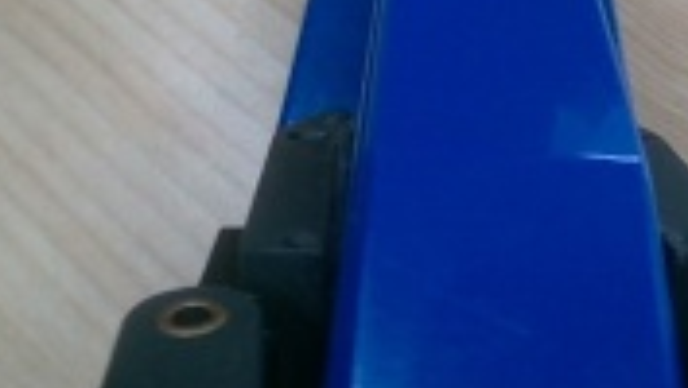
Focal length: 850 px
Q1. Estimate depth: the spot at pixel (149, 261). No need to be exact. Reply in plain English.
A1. The spot at pixel (149, 261) appears at a camera distance of 13 centimetres.

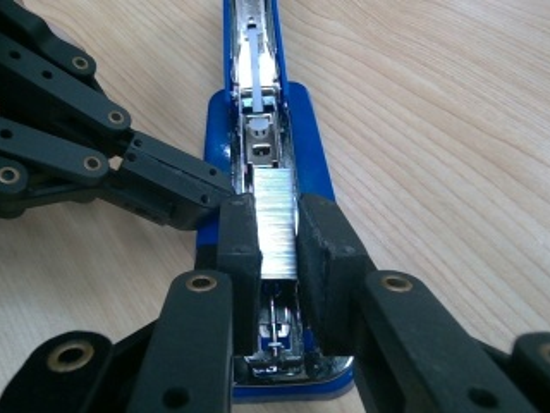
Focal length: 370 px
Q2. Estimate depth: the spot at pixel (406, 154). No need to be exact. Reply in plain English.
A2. The spot at pixel (406, 154) appears at a camera distance of 17 centimetres.

